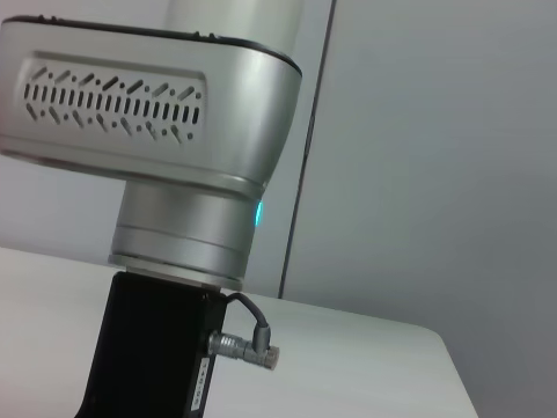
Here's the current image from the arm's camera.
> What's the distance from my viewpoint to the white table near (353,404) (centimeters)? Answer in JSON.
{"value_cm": 58.5}
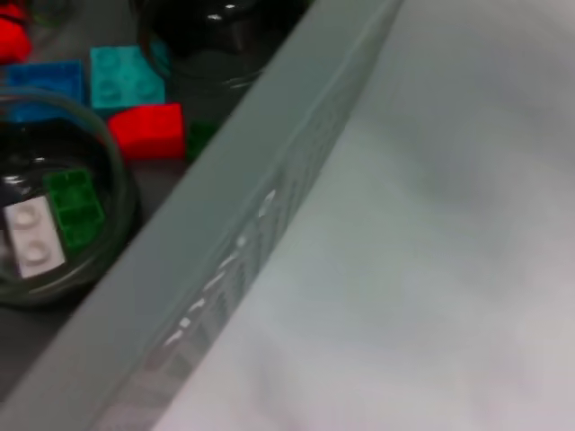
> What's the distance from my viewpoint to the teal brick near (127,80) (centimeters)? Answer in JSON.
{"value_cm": 25.1}
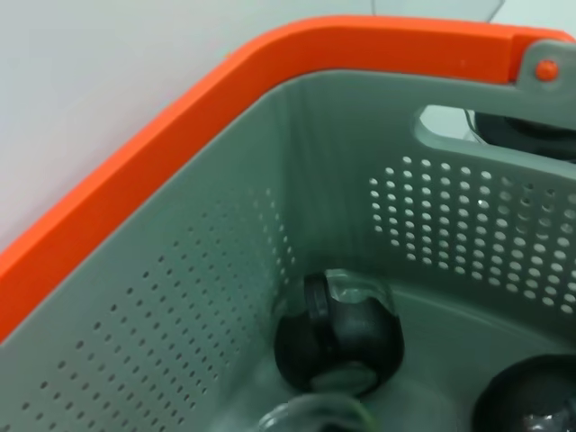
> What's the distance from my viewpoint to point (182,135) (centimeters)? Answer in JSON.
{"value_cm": 23.7}
